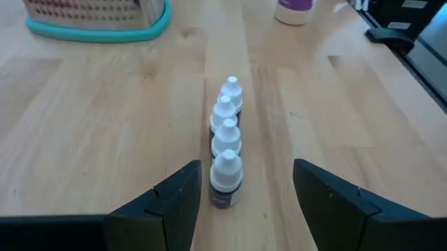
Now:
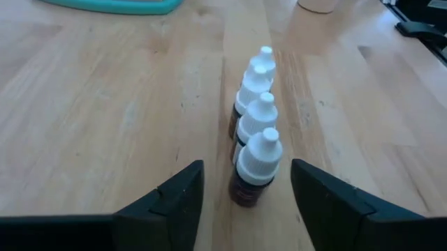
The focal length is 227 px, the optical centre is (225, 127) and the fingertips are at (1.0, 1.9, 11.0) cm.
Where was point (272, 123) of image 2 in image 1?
[235, 142]
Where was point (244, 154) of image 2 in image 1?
[213, 168]
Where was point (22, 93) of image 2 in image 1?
[34, 124]
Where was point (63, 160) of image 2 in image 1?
[73, 178]
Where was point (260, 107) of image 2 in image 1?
[224, 131]
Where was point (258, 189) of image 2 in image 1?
[227, 195]
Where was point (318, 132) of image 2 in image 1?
[286, 140]
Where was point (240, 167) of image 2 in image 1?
[211, 178]
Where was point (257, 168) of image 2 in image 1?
[223, 179]
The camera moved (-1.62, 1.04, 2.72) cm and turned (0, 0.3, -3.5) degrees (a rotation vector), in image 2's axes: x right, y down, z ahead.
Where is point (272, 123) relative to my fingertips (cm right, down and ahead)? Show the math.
Match in image 1: (235, 142)
Lens distortion: small
Without the rotation = (235, 142) rotated by (0, -0.3, 3.5) degrees = (233, 143)
Disparity in x = 233 - 272 = -39 px
Pixels from centre = 233 - 225 = 8 px
Depth = (focal length · move right - pixels from centre · move ahead) / disparity = (227 · (-1.62) - 8 · 2.72) / (-39) = (-367.74 - 21.76) / (-39) = -389.5 / (-39) = 10.0 cm
Right of the camera = (x - centre x) · depth / focal length = (272 - 225) · 10.0 / 227 = 2.1 cm
Down from the camera = (y - centre y) · depth / focal length = (123 - 127) · 10.0 / 227 = -0.2 cm
Offset = (right, down, depth) - fingertips = (2.1, -0.2, 10.0) - (1.0, 1.9, 11.0) = (1.1, -2.1, -1.0) cm
Is that point where the fingertips would close? no
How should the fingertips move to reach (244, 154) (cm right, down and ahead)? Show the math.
Match in image 1: (213, 168)
Lens distortion: small
Without the rotation = (213, 168) rotated by (0, -0.3, 3.5) degrees = (209, 167)
Disparity in x = 209 - 244 = -35 px
Pixels from centre = 209 - 225 = -16 px
Depth = (focal length · move right - pixels from centre · move ahead) / disparity = (227 · (-1.62) - (-16) · 2.72) / (-35) = (-367.74 - (-43.52)) / (-35) = -324.22 / (-35) = 9.3 cm
Right of the camera = (x - centre x) · depth / focal length = (244 - 225) · 9.3 / 227 = 0.8 cm
Down from the camera = (y - centre y) · depth / focal length = (154 - 127) · 9.3 / 227 = 1.1 cm
Offset = (right, down, depth) - fingertips = (0.8, 1.1, 9.3) - (1.0, 1.9, 11.0) = (-0.2, -0.8, -1.7) cm
Is that point where the fingertips would close? maybe
